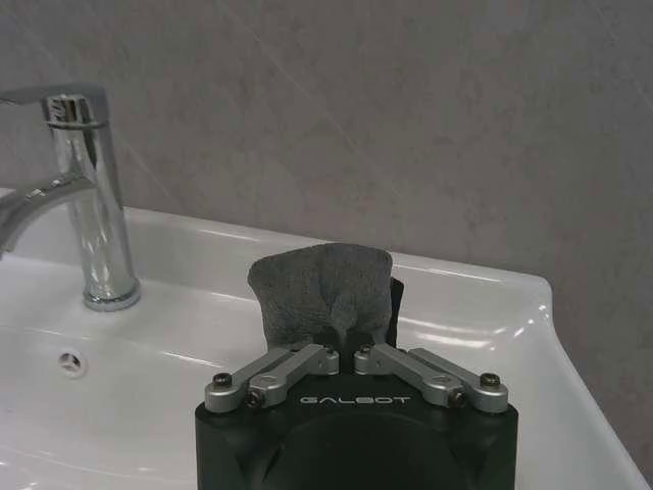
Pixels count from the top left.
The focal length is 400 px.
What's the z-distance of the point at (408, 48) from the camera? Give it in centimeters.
30.6 centimeters
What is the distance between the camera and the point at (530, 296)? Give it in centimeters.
34.8 centimeters
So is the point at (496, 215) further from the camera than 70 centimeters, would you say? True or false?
False
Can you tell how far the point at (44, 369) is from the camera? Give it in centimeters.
32.9 centimeters
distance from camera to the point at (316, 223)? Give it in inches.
14.9 inches
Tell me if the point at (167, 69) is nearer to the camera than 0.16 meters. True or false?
False
